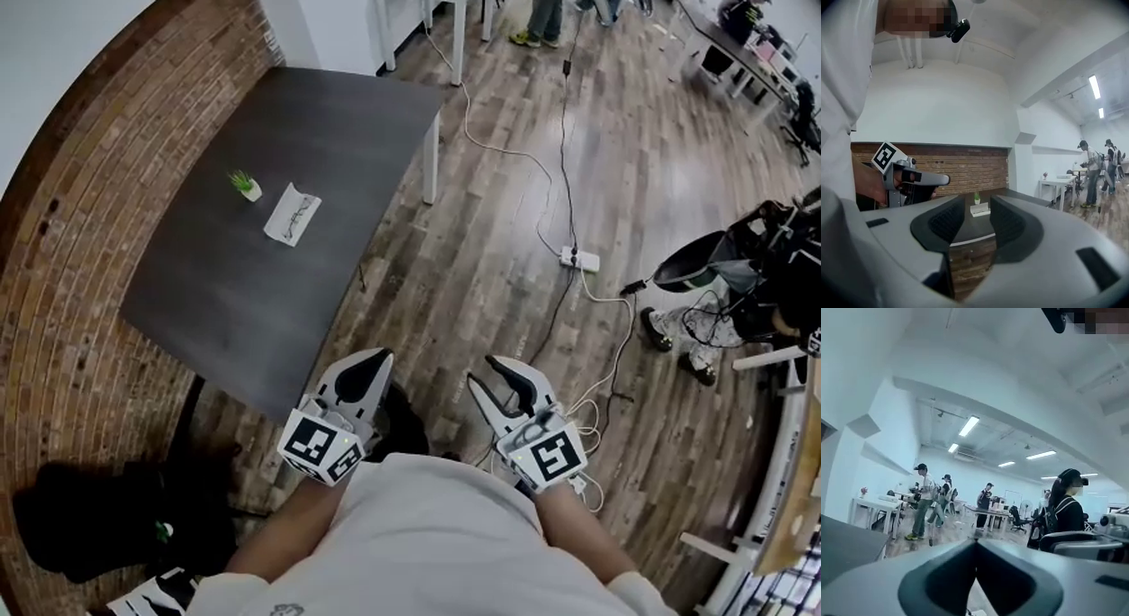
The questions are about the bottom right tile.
Of the spot at (x=1056, y=363) and the spot at (x=957, y=424), the one sitting further away is the spot at (x=957, y=424).
The camera's distance to the spot at (x=1044, y=463) comes out to 439 centimeters.
In camera coordinates, the spot at (x=1039, y=467) has a depth of 443 centimeters.
Between the spot at (x=945, y=450) and the spot at (x=930, y=416), the object deeper in the scene is the spot at (x=945, y=450).
